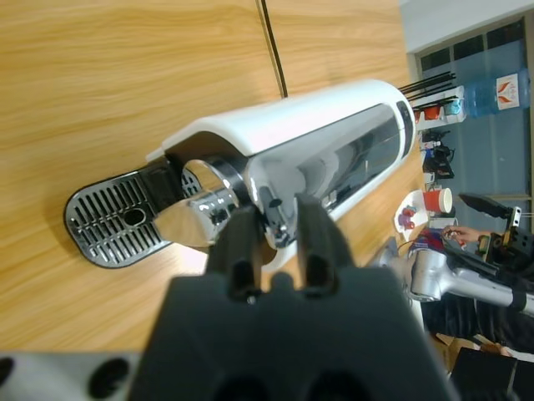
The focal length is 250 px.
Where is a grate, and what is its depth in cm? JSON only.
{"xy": [110, 215], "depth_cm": 23.7}
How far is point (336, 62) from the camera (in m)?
0.521
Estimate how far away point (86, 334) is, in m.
0.246
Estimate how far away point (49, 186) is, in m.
0.224
